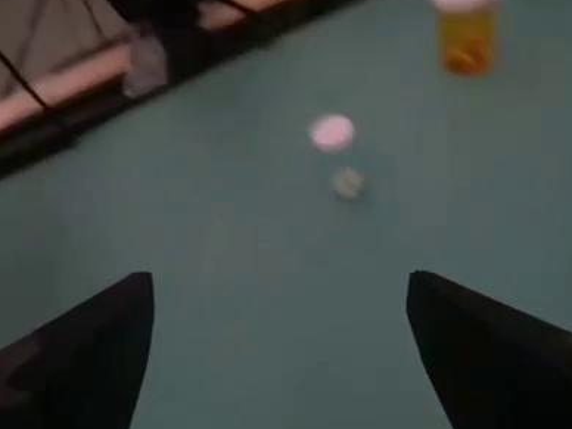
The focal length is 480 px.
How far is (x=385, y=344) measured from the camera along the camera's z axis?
28.0 cm

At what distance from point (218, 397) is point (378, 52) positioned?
1.075ft

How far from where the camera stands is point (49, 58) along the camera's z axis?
2.71 m

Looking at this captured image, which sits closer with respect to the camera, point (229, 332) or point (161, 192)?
point (229, 332)

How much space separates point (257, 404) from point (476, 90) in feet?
0.92

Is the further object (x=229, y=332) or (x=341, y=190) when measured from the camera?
(x=341, y=190)

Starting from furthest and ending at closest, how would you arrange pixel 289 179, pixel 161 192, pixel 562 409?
pixel 161 192, pixel 289 179, pixel 562 409

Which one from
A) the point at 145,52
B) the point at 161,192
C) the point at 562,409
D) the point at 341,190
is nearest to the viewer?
the point at 562,409

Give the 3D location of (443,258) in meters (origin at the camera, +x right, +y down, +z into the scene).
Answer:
(0.095, 0.027, 0.303)

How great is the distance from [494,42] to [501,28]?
0.04 m

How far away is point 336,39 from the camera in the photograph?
18.80 inches

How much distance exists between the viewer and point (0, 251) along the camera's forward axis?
0.45 meters

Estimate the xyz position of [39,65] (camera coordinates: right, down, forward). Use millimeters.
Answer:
(-1465, -884, 2683)

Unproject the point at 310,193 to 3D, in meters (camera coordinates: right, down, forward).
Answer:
(0.017, -0.016, 0.367)

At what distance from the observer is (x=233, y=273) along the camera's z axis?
343 millimetres

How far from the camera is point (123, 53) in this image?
0.59 meters

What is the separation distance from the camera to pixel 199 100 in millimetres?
488

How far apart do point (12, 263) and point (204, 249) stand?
0.21 m

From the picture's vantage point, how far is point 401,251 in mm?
315

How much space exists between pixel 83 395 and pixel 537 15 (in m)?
0.46

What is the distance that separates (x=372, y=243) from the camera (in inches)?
12.76

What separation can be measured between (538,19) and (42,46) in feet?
10.39

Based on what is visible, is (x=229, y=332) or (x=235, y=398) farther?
(x=229, y=332)
